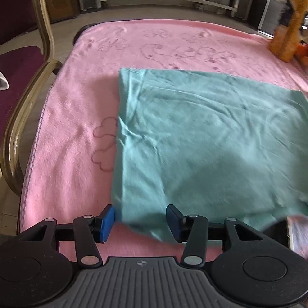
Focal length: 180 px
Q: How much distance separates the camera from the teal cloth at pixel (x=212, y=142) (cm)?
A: Approx. 20.6 centimetres.
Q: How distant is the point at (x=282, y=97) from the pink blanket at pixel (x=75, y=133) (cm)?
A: Approx. 38.3 centimetres.
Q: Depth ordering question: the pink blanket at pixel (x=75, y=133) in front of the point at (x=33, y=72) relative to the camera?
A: Yes.
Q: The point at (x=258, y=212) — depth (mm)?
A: Approx. 163 millimetres.
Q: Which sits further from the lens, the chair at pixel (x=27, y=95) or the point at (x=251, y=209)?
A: The chair at pixel (x=27, y=95).
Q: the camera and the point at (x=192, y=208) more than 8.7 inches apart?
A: No.
